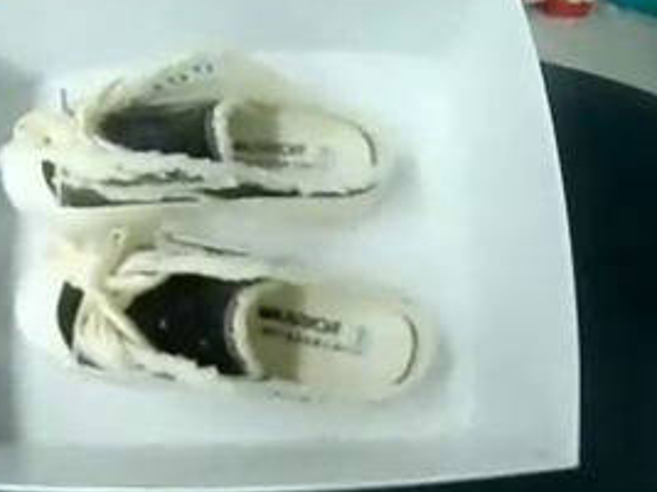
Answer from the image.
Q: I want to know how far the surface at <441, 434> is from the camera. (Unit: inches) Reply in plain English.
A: 12.8 in or so.
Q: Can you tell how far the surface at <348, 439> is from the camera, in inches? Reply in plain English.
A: 12.7 in or so.
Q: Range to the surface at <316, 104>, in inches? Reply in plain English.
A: Estimated at 14.0 in.
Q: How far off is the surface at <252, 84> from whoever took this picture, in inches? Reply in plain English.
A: 12.4 in, roughly.
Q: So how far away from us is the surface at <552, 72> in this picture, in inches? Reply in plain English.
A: I'd estimate 16.1 in.
